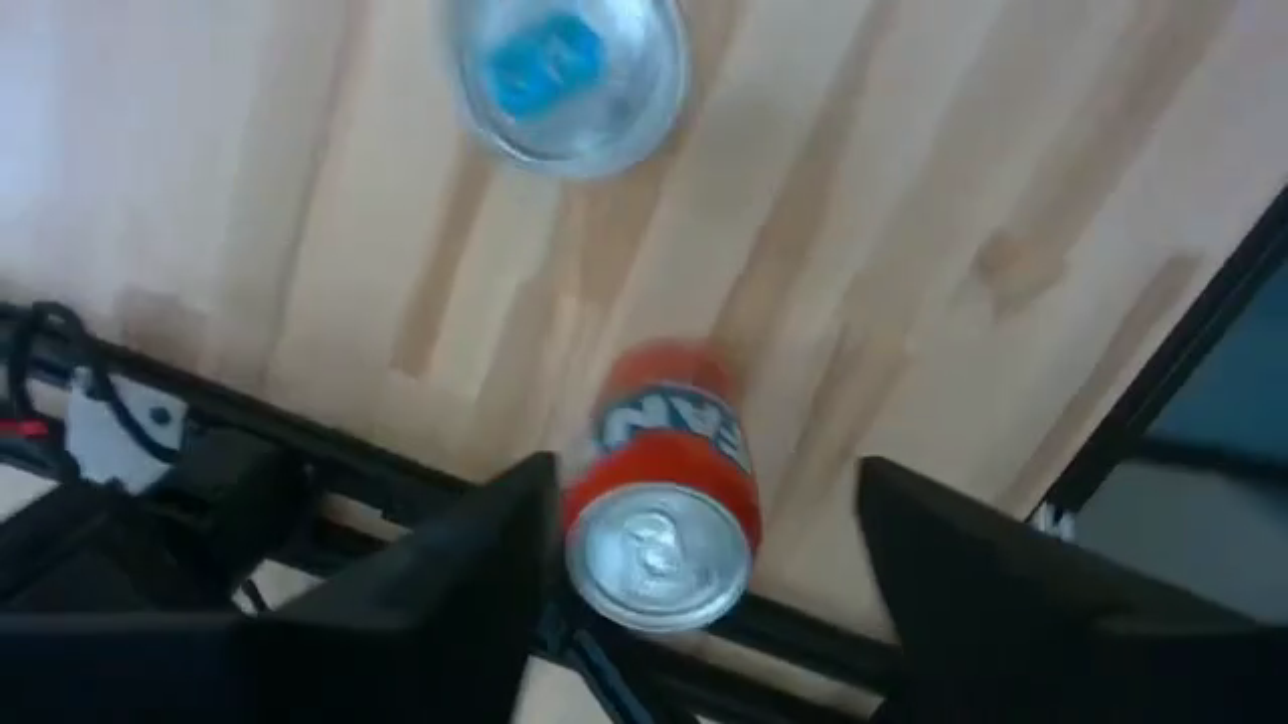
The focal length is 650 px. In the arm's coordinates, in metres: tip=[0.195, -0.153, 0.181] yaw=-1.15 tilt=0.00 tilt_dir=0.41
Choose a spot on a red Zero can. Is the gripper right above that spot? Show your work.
Red Zero can: pixel (659, 495)
Where the gripper would land: (674, 265)
Error right in the picture ~ -0.007 m
Error up in the picture ~ -0.045 m
Picture right, in the arm's axes = (cos(yaw), sin(yaw)) = (cos(-1.15), sin(-1.15)) = (0.408, -0.913)
Picture up, in the arm's axes = (-sin(yaw), cos(yaw)) = (0.913, 0.408)
Move = error right * picture right + error up * picture up = -0.007 * (0.408, -0.913) + (-0.045) * (0.913, 0.408) = (-0.044, -0.012) m
New position = tip + move = (0.195, -0.153) + (-0.044, -0.012) = (0.151, -0.165) m
Distance to move = sqrt((-0.044)**2 + (-0.012)**2) = 0.046 m
Lined up (within 0.02 m)? 0.046 >= 0.02, so no
